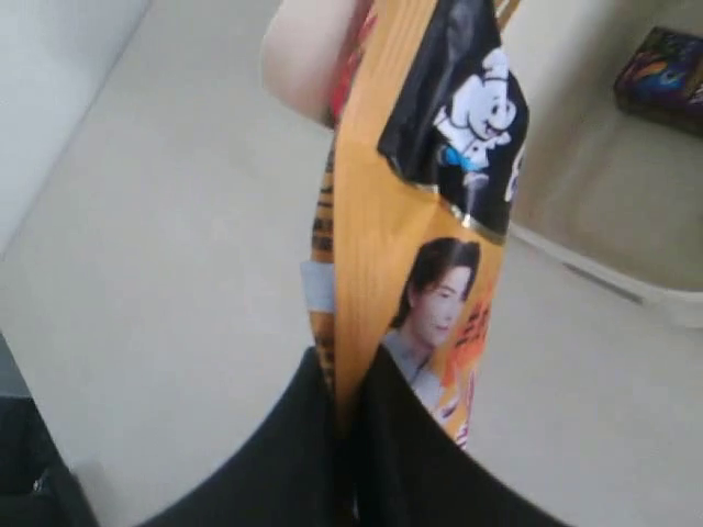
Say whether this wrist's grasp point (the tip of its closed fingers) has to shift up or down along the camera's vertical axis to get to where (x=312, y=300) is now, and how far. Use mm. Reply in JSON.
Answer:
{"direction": "up", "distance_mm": 21}

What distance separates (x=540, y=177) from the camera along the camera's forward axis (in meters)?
0.410

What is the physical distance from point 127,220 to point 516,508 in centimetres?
74.5

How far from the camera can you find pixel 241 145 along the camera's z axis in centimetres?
65.0

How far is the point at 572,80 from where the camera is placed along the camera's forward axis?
1.214 feet

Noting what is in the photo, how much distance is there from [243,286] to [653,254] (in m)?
0.378

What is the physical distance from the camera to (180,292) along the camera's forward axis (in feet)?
2.045

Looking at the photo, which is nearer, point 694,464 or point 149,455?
point 694,464

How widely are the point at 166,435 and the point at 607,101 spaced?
51.1 cm

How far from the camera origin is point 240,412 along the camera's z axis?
0.519 m

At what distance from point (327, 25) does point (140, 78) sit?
50.1cm

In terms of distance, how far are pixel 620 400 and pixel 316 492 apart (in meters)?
0.345

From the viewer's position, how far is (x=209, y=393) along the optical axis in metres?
0.548

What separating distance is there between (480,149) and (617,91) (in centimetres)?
32.3

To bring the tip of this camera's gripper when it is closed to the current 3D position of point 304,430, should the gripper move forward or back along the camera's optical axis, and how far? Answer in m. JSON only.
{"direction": "back", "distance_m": 0.038}

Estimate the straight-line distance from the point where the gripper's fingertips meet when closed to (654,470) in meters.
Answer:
0.300

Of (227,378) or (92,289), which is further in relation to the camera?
(92,289)

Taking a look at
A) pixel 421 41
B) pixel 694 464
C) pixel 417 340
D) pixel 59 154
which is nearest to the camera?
pixel 421 41

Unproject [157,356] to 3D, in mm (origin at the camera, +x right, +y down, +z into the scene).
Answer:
(-215, 131, 611)

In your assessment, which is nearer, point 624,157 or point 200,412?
point 624,157

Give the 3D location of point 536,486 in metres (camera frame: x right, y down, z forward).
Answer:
(0.125, 0.164, 0.364)

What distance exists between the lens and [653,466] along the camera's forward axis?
33.1 cm

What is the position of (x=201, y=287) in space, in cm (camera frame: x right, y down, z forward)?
(-16.6, 5.3, 60.8)

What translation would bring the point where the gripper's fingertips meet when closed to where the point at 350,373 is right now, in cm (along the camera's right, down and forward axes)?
(0.1, -0.7, -2.1)

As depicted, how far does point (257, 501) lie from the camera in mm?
63

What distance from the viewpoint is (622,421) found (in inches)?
13.70

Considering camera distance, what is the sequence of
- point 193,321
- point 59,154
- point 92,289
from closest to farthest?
point 193,321, point 92,289, point 59,154
